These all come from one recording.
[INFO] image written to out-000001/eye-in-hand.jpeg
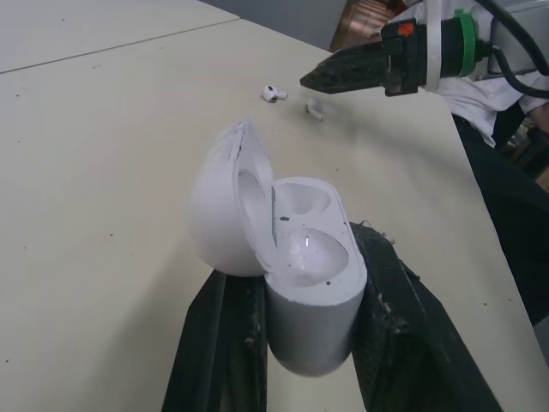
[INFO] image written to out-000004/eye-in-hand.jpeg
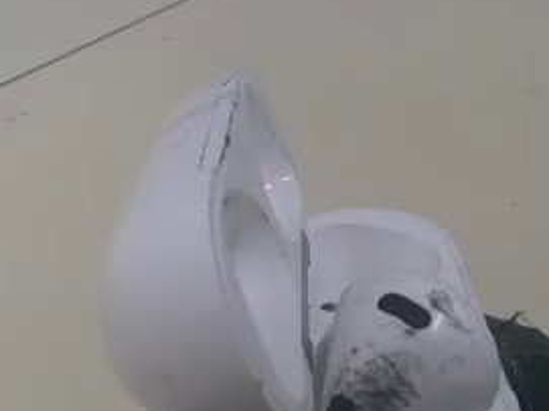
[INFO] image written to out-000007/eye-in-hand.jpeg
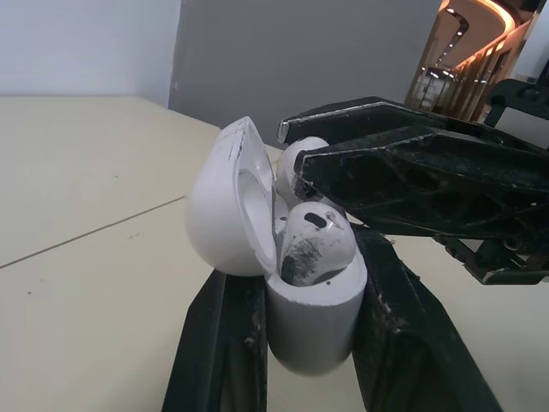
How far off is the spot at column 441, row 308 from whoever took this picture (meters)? Approximately 0.060 m.
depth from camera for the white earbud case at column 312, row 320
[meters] Around 0.061 m.
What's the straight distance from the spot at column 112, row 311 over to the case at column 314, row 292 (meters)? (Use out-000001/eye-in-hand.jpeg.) My estimate is 0.106 m.
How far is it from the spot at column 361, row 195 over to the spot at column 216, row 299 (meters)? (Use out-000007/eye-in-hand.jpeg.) I get 0.039 m.
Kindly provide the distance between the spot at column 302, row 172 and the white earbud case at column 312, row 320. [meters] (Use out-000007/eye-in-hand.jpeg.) It comes to 0.032 m.
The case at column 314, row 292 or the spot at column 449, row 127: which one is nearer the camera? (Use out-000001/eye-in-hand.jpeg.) The case at column 314, row 292 is the nearer one.
